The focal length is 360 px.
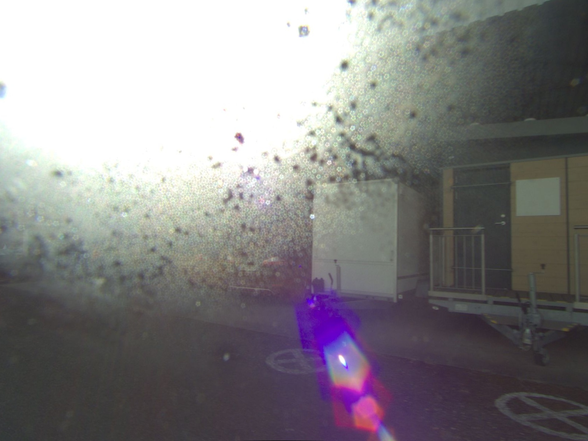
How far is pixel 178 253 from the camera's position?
10.3 m

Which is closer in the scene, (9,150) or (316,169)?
(9,150)

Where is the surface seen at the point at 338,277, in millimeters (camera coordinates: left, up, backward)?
(-765, -950, -6259)

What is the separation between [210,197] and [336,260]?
778 inches

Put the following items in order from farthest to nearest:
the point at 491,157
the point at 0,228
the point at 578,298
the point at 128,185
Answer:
1. the point at 128,185
2. the point at 0,228
3. the point at 491,157
4. the point at 578,298

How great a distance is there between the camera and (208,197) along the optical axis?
83.5 feet

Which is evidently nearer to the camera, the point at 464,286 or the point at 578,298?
the point at 578,298

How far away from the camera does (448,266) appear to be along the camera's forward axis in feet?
20.6

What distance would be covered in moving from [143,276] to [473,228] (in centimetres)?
1142

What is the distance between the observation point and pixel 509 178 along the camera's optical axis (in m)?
5.90

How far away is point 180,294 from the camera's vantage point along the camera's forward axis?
29.9 feet

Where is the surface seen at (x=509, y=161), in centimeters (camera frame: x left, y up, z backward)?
(-344, 90, -594)

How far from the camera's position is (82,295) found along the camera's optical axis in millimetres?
8780

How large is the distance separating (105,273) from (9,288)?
8.61 ft

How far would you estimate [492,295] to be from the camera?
5.26 m

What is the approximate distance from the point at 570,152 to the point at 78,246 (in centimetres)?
1195

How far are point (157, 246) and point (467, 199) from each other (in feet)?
31.4

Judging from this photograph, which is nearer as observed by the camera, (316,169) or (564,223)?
(564,223)

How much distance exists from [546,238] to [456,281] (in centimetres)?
142

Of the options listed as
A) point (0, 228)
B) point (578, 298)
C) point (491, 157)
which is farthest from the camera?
point (0, 228)

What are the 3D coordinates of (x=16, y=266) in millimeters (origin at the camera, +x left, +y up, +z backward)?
(9034, -1433, -11370)

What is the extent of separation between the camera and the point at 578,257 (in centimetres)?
540

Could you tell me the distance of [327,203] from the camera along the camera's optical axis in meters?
6.55
